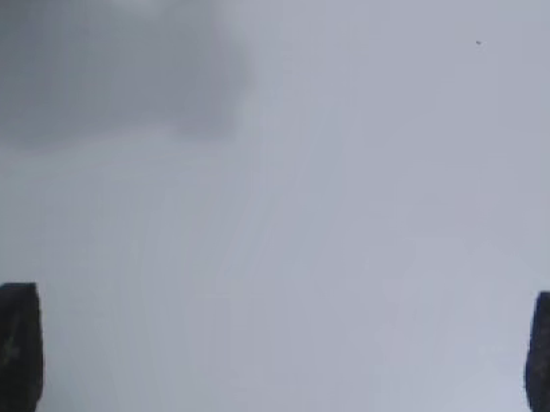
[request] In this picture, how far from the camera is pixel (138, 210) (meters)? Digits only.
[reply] 0.307
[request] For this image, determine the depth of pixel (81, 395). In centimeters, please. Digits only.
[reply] 30.7
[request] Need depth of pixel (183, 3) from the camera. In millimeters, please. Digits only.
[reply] 315
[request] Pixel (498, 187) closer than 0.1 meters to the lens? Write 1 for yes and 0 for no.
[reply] 0
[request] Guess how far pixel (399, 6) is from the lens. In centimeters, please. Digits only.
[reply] 31.9
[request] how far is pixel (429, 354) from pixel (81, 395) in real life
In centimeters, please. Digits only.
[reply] 15.2
